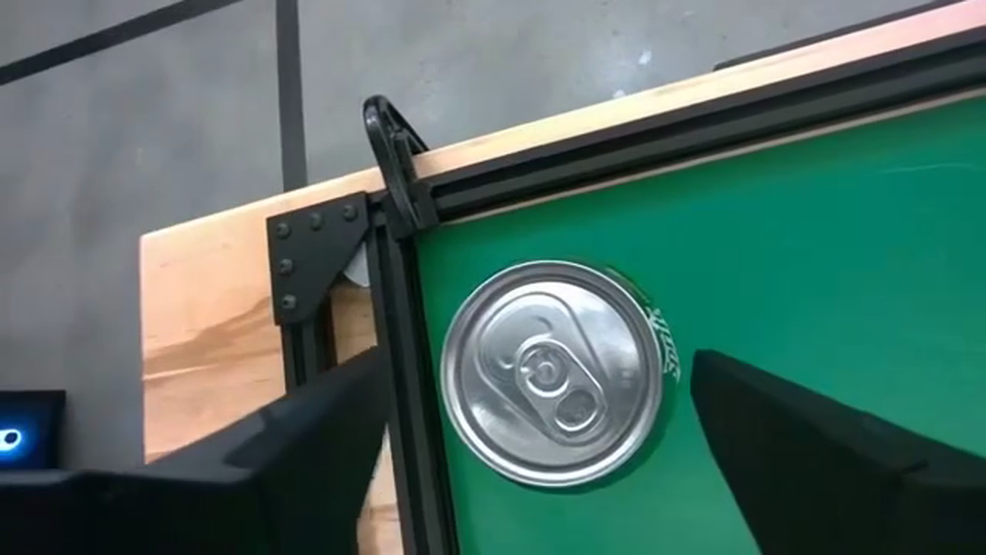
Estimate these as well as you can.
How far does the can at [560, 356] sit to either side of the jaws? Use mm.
right by 5 mm
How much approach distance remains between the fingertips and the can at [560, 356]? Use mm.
~8 mm
